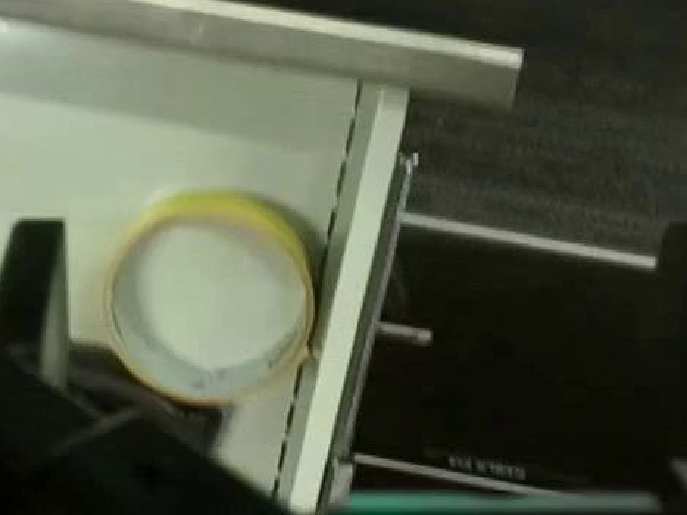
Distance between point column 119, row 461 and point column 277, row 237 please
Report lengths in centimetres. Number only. 32.4
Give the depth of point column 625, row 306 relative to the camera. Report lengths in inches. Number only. 48.9
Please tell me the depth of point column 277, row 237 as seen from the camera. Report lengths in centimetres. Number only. 41.3
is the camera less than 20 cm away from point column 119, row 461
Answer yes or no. yes
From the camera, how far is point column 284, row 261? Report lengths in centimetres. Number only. 43.1
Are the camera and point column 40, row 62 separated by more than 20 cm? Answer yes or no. yes
